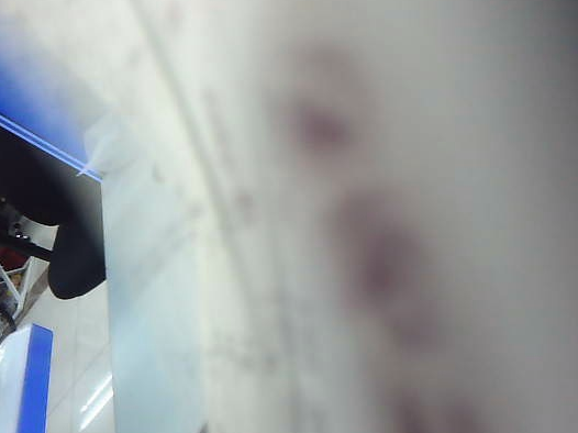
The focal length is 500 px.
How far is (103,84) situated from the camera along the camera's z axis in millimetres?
447

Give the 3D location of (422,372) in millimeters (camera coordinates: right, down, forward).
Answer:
(36, 42, 137)

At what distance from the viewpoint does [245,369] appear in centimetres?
19.4

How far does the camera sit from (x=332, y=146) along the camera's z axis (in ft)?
0.74

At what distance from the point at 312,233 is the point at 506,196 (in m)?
0.08

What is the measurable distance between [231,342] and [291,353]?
0.04 metres

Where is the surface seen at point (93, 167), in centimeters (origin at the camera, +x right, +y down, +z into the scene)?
(-19.0, -4.8, 48.5)

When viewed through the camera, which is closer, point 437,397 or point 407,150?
point 437,397

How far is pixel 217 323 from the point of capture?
0.22 m

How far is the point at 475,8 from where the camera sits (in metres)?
0.20

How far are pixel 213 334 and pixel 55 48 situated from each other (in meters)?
0.33

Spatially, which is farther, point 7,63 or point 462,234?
point 7,63

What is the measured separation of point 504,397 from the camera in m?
0.12

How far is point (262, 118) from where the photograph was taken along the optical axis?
283 mm

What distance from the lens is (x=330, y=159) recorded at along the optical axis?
221 millimetres

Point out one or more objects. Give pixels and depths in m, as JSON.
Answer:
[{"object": "page", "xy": [367, 212], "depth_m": 0.188}]

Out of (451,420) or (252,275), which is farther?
(252,275)

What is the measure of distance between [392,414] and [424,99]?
117mm
